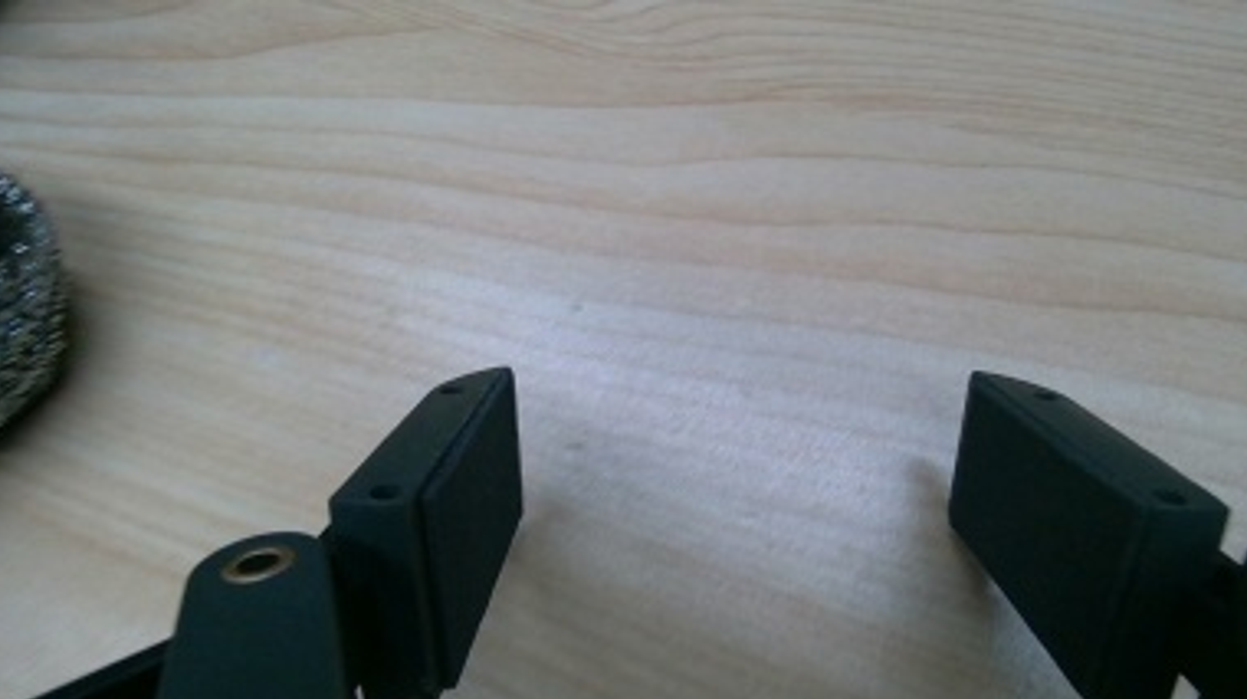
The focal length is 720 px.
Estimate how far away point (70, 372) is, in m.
0.12
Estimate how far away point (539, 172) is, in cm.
14.2
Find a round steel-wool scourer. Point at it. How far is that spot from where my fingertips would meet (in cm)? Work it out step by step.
Where the fingertips would meet: at (734, 434), depth: about 11.2 cm
Round steel-wool scourer: at (24, 283), depth: about 11.2 cm
Forward = object depth - fingertip depth = 11.2 - 11.2 = 0.0 cm
Right of the fingertips: about -11.2 cm
Down from the fingertips: about -2.4 cm
Distance = sqrt(forward^2 + right^2 + down^2) = sqrt(0.0^2 + (-11.2)^2 + (-2.4)^2) = 11.5 cm
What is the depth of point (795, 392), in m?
0.12
